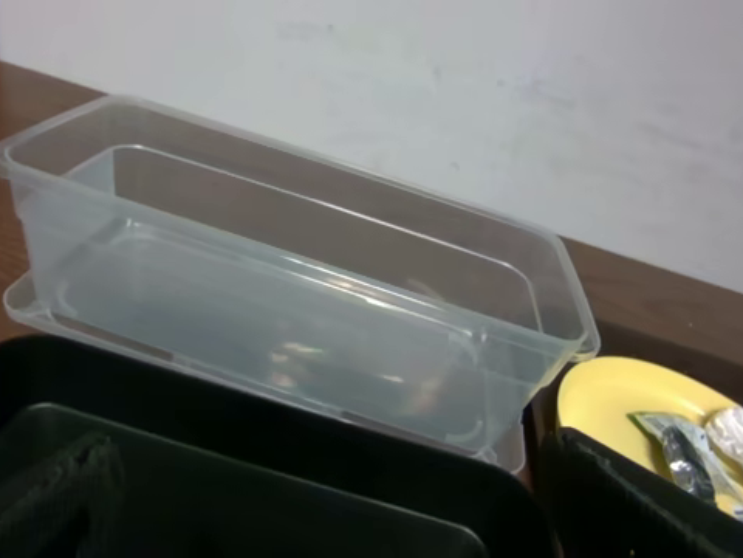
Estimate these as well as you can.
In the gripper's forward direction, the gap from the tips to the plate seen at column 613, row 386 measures 22 cm.
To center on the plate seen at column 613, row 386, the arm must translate right.
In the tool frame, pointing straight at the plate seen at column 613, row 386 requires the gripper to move down.
